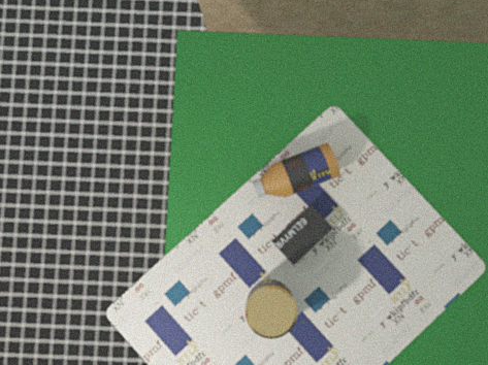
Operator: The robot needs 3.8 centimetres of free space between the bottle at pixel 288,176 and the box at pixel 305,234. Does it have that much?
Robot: No.
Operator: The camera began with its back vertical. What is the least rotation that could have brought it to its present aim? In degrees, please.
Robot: Roughly 85°.
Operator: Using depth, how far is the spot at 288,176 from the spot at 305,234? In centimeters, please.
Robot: Roughly 9.6 centimetres.
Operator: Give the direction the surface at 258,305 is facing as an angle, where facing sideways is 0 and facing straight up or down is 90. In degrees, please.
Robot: Roughly 90°.
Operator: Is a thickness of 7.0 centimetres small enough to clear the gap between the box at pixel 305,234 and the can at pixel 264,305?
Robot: No.
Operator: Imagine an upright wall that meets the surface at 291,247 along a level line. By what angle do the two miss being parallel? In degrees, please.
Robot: Roughly 90°.
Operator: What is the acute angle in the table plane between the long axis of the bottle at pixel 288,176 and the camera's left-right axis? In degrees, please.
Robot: Roughly 21°.
